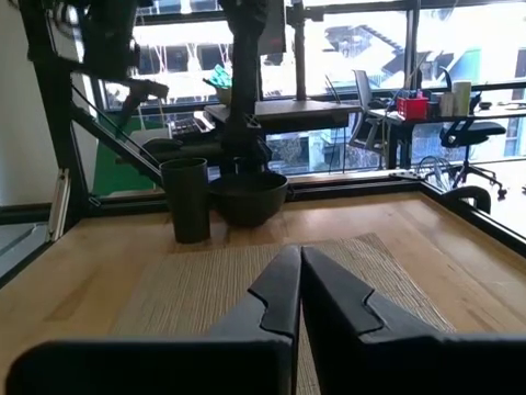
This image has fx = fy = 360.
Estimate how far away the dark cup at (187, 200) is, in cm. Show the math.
Actual span ~ 6.7 cm
Endpoints: (168, 202), (209, 198)
Span in pixels = sqrt((209 - 168)**2 + (202 - 198)**2) = 41 px
Distance = focal length * actual span / span in pixels = 360 * 6.7 / 41 = 58.8 cm
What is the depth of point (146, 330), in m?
0.382
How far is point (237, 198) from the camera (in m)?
0.609
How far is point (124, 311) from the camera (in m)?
0.420
